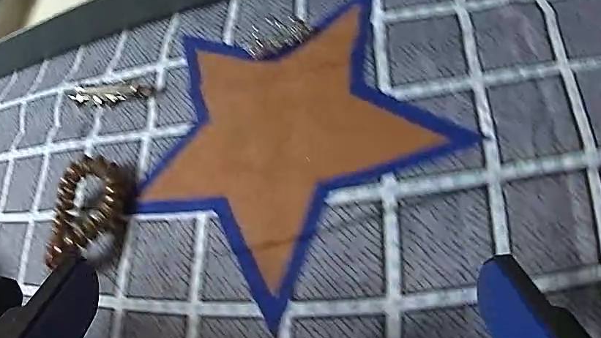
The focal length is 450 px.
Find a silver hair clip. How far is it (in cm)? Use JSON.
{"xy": [291, 34], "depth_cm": 21.6}
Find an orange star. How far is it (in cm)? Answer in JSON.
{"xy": [288, 129], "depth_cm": 19.1}
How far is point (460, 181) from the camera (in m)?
0.154
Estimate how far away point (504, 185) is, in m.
0.147
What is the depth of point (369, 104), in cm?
18.3
